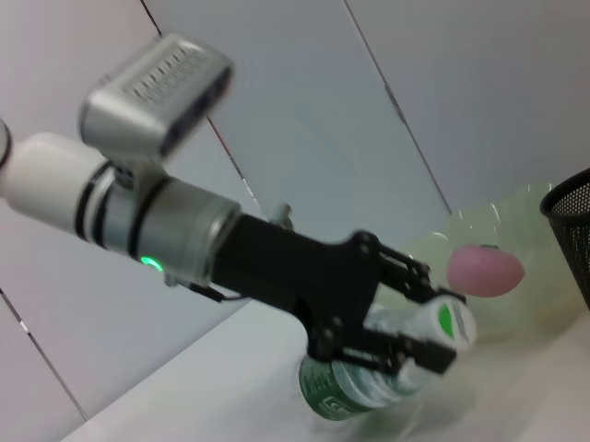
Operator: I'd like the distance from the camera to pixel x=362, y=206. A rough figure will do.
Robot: 770 millimeters.
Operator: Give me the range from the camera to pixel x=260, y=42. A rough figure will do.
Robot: 752 millimeters.
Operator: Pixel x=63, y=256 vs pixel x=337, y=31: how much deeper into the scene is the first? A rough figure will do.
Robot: 181 millimeters.
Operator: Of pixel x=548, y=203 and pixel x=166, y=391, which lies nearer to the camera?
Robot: Pixel x=548, y=203.
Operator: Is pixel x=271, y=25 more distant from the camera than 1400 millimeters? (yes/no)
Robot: No.
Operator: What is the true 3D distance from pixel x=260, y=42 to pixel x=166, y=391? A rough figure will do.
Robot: 481 millimeters.
